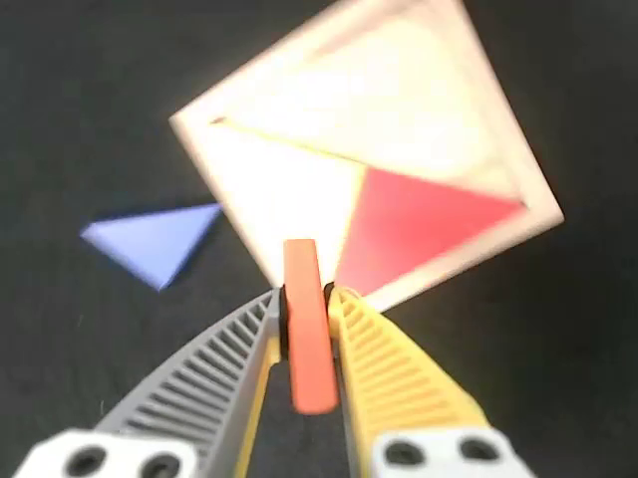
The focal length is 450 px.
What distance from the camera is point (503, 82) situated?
0.601 ft

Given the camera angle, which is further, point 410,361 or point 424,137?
point 424,137

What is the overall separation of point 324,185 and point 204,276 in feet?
0.233

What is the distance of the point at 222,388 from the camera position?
0.296 ft

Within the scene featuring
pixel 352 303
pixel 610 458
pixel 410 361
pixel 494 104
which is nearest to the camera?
pixel 410 361

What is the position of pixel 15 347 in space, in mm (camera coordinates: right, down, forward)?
(-151, 59, 234)

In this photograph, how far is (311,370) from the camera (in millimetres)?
114

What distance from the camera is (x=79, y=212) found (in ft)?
0.708

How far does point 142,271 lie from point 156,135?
0.206 feet

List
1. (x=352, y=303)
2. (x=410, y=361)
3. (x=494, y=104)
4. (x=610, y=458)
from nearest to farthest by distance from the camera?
(x=410, y=361) → (x=352, y=303) → (x=494, y=104) → (x=610, y=458)

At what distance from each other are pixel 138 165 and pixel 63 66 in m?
0.054

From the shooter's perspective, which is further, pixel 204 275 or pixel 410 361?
pixel 204 275

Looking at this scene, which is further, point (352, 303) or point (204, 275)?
point (204, 275)

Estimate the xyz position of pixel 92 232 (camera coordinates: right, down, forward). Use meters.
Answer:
(-0.101, 0.000, 0.213)

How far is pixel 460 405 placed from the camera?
0.085 metres

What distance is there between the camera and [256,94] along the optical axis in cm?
19.3

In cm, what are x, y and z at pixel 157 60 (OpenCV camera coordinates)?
(-6.6, -7.5, 19.8)

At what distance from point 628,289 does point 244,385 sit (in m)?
0.178

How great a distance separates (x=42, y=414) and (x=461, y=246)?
229 millimetres

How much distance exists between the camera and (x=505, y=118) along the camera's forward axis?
18.3cm

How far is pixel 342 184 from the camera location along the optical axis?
197mm

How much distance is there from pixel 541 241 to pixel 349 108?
99 millimetres

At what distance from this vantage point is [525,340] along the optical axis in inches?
7.92
